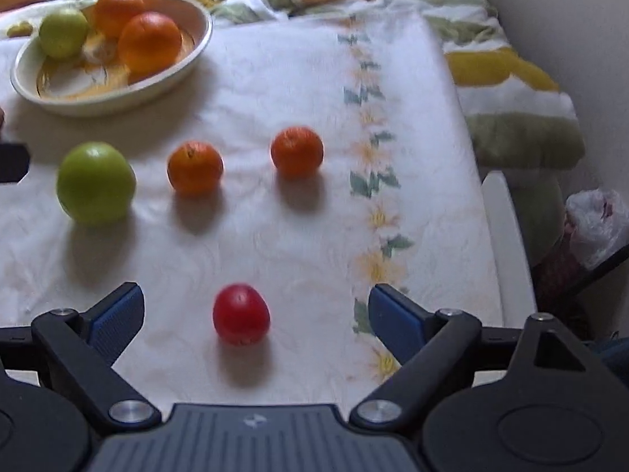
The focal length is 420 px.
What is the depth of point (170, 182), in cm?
28.0
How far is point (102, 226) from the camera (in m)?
0.270
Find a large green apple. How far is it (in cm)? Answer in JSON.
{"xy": [95, 182], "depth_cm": 24.2}
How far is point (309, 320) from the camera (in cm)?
22.7
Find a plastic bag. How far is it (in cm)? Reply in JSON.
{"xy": [599, 221], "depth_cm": 55.1}
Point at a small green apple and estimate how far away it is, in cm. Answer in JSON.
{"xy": [63, 32], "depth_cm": 36.3}
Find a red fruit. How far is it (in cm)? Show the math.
Position in the image: (241, 314)
Edge pixels: (237, 283), (244, 346)
Apparent size = sqrt((244 - 237)^2 + (346 - 283)^2) = 63 px
True size ≈ 3.3 cm
Depth = focal length * true size / apparent size = 420 * 3.3 / 63 = 22.0 cm
